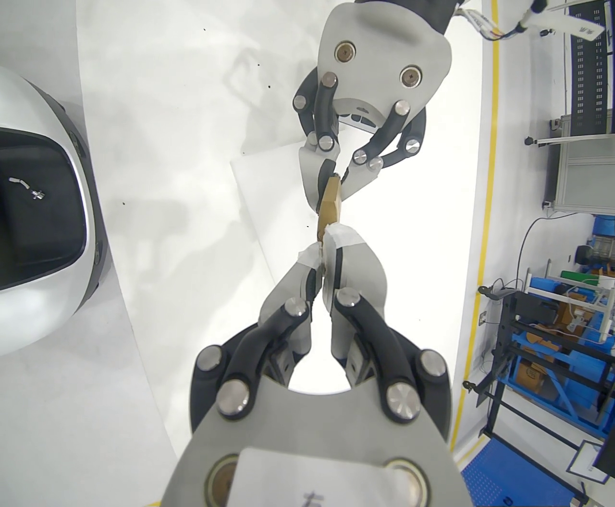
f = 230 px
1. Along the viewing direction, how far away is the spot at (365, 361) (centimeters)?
7.7
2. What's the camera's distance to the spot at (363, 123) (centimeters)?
23.4
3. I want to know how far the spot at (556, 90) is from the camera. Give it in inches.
91.2
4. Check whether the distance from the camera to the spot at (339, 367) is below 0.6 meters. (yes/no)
Yes
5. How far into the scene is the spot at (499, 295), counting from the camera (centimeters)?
186.5
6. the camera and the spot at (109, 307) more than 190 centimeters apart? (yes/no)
No
